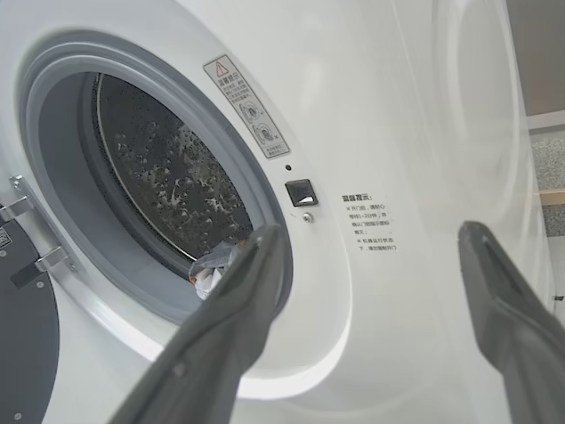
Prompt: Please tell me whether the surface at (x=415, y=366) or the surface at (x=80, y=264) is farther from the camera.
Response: The surface at (x=80, y=264)

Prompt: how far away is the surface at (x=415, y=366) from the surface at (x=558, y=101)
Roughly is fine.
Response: About 94 cm

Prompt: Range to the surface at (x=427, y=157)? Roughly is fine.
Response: About 29 cm

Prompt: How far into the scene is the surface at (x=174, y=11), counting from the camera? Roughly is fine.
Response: About 32 cm

